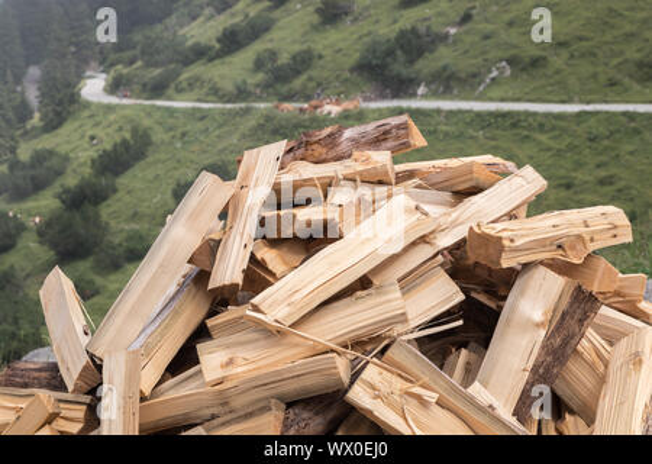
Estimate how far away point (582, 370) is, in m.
2.64
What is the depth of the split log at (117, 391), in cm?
219.3
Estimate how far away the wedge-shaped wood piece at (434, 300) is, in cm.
265.6
